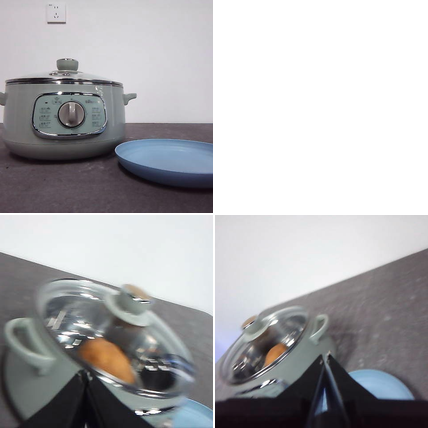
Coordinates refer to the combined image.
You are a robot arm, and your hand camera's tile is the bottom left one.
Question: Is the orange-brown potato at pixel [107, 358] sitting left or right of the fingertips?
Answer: I'd say right.

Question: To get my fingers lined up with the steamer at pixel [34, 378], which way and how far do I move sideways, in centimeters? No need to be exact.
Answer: Just about 6 cm to the left.

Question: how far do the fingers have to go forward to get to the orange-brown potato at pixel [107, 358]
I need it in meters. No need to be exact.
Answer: About 0.21 m along the axis.

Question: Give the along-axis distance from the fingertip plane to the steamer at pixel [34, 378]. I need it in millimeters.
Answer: Approx. 141 mm.

